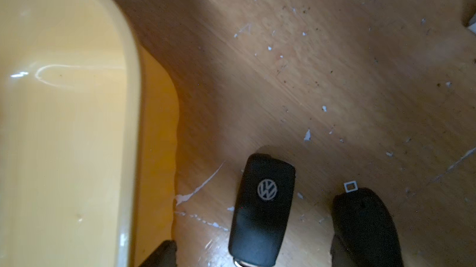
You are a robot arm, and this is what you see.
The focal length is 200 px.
Query: Compared with the jaws, is the shallow yellow plastic storage box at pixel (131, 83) on the left or the right?
Result: left
Query: What is the fingertip distance to the black car key?
Result: 29 mm
Query: To get the shallow yellow plastic storage box straight ahead of the gripper, up or down in its camera view?
Result: up
Query: How far is the shallow yellow plastic storage box in front of your fingers, counting only the gripper's forward direction?
Result: 19 mm
